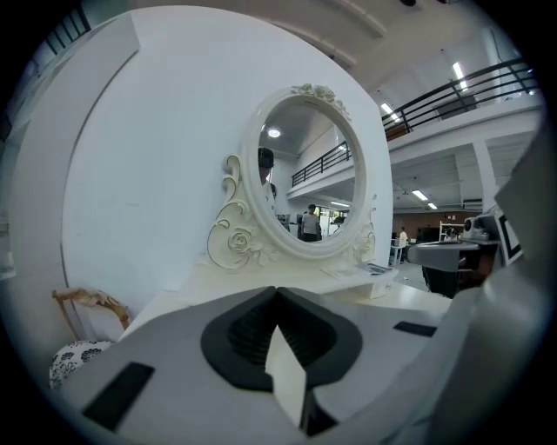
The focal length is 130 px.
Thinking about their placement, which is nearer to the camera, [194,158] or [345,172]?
[194,158]

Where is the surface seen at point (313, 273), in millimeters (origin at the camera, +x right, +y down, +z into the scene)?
(121, 177, 405)

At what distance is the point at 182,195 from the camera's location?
0.309 m

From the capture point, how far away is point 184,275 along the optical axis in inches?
11.97

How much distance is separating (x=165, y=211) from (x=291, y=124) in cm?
51.8

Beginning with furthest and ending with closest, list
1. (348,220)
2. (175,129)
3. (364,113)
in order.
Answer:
(364,113) > (348,220) > (175,129)

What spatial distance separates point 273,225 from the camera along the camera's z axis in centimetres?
35.7

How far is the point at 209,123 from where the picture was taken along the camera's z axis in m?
0.323

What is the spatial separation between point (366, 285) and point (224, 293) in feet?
1.519

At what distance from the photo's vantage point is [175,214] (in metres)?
0.305

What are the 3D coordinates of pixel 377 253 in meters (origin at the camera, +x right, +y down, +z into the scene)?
(0.556, 0.188, 0.611)

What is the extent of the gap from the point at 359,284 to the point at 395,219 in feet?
23.155

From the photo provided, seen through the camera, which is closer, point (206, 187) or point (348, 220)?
point (206, 187)

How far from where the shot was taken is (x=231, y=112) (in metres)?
0.340

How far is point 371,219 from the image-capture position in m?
0.504

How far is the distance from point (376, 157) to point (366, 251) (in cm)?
55.4

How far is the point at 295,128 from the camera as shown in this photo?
0.447 metres
